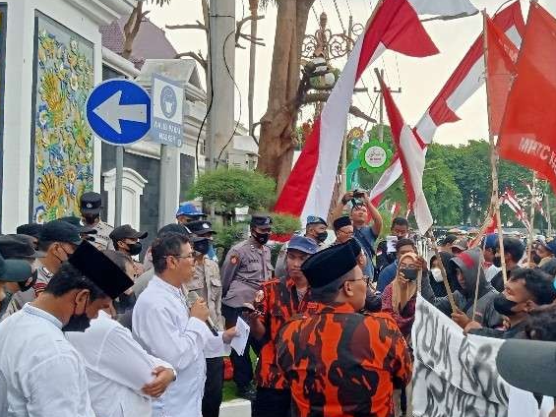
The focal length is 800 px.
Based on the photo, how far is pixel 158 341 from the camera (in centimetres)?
483

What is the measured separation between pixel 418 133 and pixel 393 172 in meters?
1.26

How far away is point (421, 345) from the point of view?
4.65m

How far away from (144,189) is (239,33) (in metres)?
4.67

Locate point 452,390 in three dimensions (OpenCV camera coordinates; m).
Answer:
(0.96, 1.00, 4.29)

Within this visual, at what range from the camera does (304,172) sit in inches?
261

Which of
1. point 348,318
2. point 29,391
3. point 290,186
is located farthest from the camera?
point 290,186

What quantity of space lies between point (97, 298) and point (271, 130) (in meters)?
11.8

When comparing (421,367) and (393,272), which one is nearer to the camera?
(421,367)

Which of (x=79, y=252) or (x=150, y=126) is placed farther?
(x=150, y=126)

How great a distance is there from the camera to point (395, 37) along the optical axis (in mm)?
6213

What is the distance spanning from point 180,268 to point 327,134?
1762 mm

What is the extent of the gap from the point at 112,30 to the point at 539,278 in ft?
72.3

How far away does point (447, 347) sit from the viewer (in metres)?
4.36

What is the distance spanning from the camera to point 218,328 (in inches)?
275

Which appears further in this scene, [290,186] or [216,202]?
[216,202]

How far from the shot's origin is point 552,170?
4.82 meters

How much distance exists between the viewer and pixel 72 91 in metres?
7.87

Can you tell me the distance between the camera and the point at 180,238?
4992mm

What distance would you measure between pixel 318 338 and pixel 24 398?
49.9 inches

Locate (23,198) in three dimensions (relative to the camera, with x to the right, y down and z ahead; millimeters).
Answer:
(-2115, -83, 6930)

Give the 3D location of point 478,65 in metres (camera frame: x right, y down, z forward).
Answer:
(1.85, -1.32, 7.23)

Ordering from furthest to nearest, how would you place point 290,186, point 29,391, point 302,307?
point 290,186 > point 302,307 > point 29,391
